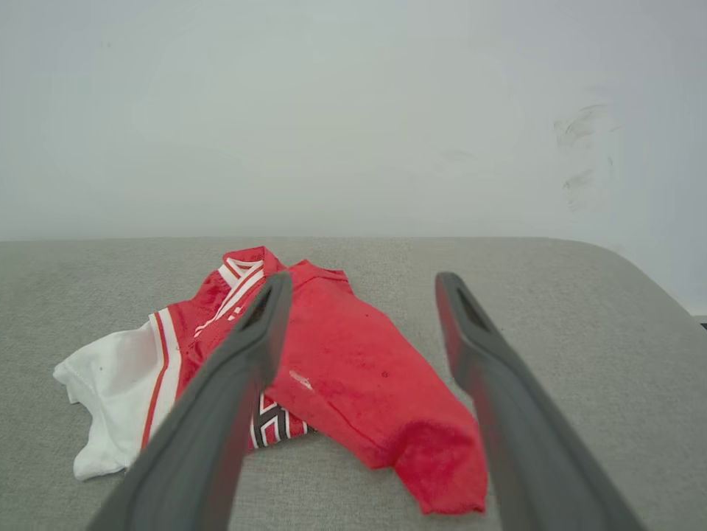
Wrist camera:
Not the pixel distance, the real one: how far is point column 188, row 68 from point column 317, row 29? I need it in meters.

around 0.209 meters

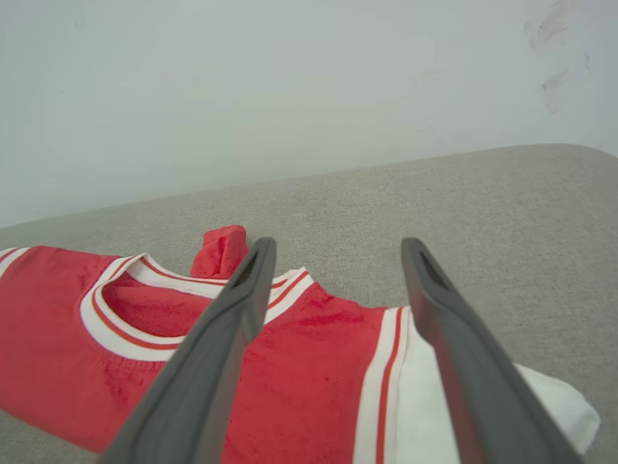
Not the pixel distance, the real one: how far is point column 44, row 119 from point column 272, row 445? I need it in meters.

around 0.728 meters

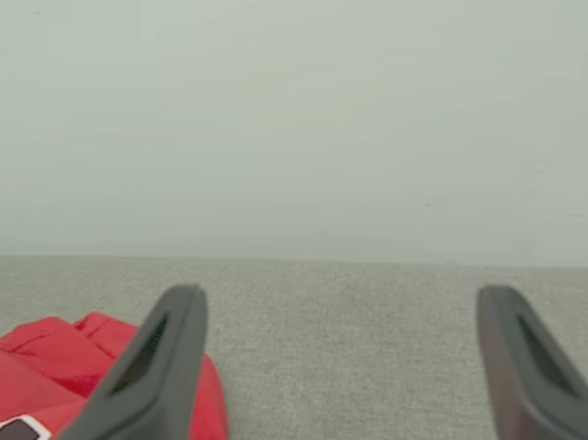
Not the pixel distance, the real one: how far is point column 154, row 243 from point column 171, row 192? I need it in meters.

around 0.065 meters

